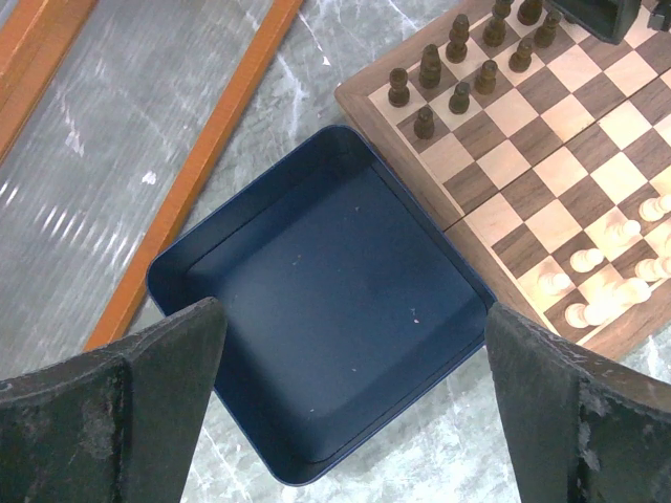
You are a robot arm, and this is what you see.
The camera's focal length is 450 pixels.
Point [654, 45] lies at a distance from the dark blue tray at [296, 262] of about 0.33 m.
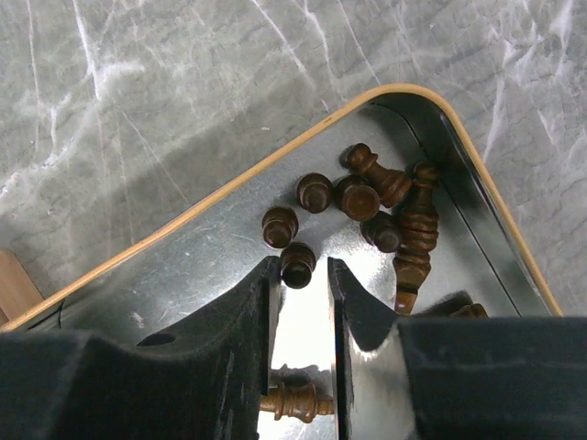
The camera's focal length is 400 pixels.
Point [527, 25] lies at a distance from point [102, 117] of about 0.19 m.
